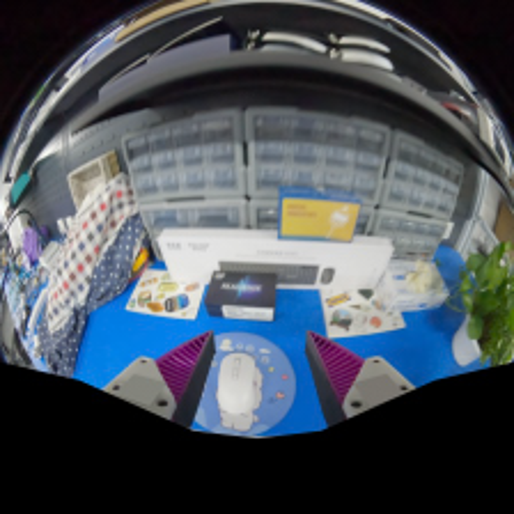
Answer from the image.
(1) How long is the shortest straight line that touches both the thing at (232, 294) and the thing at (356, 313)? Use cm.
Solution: approximately 10.9cm
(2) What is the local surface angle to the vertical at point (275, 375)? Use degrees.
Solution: approximately 88°
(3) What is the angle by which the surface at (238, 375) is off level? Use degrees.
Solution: approximately 7°
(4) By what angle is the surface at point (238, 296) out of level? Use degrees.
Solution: approximately 2°
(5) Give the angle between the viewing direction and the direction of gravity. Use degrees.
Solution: approximately 49°
